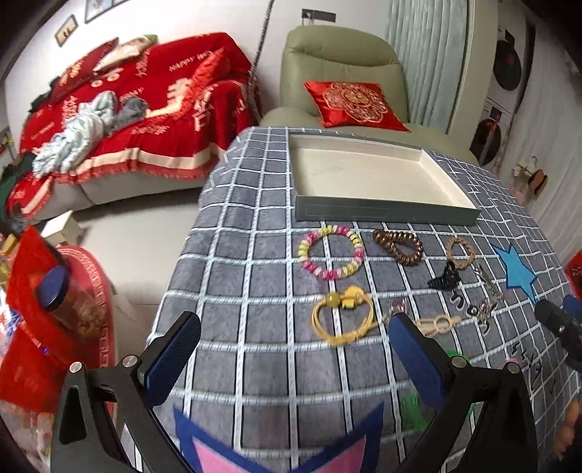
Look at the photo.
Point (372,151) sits 15.7 inches from the camera.
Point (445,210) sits 9.9 inches from the camera.
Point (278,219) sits 10.2 inches from the camera.
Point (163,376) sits 2.6 inches from the camera.
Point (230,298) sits 7.5 inches from the camera.
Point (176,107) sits 39.7 inches from the camera.
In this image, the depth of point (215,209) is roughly 10.2 inches.
